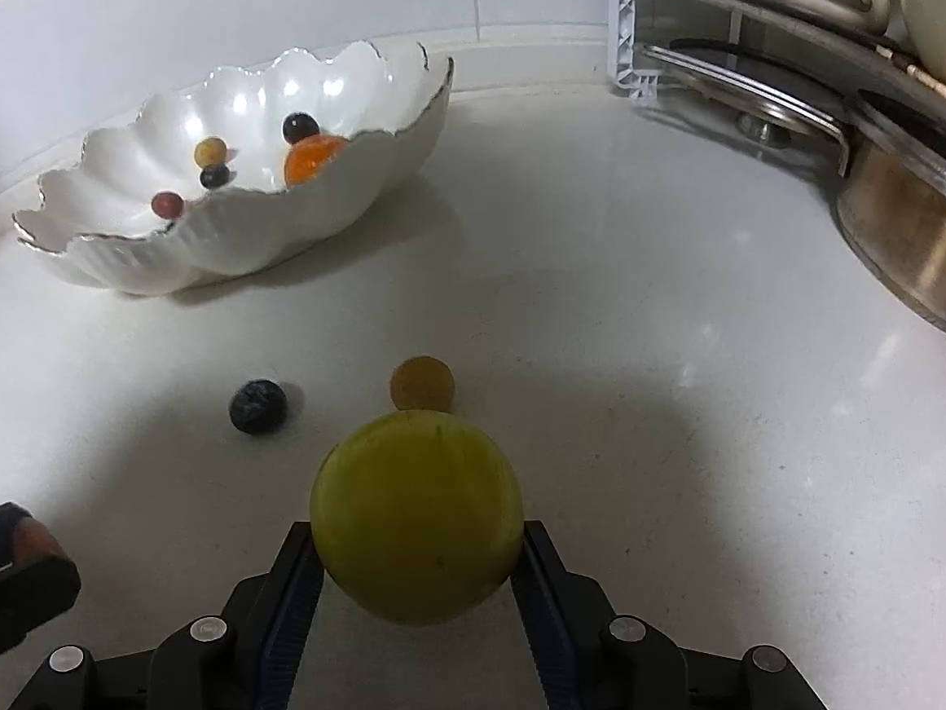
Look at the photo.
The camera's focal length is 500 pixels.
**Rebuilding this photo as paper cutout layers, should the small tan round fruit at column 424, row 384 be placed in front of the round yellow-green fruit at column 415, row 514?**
No.

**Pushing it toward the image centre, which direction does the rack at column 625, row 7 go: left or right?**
Left.

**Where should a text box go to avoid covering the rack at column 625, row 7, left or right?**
Left.

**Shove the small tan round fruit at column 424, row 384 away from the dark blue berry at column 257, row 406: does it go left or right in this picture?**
Right.

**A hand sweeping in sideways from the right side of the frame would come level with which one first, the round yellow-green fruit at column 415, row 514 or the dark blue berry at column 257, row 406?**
The round yellow-green fruit.

